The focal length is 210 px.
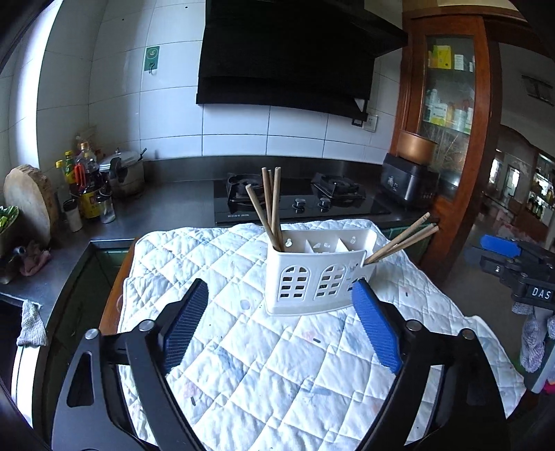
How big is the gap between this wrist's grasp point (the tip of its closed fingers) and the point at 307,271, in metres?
0.189

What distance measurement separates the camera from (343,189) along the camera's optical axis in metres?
0.955

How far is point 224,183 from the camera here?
0.972 m

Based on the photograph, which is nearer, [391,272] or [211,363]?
[211,363]

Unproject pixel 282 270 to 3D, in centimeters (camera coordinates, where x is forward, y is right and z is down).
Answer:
(30.7, 0.4, 6.7)

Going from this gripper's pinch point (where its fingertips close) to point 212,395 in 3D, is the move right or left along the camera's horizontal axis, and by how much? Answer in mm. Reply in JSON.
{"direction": "left", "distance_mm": 93}

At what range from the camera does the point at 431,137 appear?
3.224ft

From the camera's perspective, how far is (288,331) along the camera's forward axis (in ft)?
1.084

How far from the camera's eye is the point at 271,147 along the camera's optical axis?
3.492 ft

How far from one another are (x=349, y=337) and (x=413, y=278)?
26.7cm

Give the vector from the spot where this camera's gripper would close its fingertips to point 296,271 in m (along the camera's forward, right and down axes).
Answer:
(0.179, 0.025, 0.034)

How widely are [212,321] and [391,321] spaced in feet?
1.080

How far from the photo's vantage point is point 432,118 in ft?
3.079

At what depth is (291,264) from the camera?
30.1 cm

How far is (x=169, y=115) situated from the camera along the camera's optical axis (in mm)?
826

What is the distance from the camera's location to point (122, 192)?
2.384ft

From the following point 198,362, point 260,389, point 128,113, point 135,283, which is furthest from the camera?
point 128,113

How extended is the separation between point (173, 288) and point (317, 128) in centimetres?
103.9

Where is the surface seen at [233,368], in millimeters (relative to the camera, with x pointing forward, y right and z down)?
(257, -68, 212)

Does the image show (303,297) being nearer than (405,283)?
Yes

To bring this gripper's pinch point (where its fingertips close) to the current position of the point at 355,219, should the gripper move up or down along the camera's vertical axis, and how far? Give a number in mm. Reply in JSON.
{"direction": "up", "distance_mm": 56}

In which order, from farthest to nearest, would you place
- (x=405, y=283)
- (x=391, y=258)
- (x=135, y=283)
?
1. (x=391, y=258)
2. (x=405, y=283)
3. (x=135, y=283)

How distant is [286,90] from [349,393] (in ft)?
3.592

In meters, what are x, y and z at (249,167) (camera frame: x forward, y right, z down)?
(1.059, -0.154, -0.293)

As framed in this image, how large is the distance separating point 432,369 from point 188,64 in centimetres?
131.9

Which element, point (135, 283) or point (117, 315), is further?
point (135, 283)

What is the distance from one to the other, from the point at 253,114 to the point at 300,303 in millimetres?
921
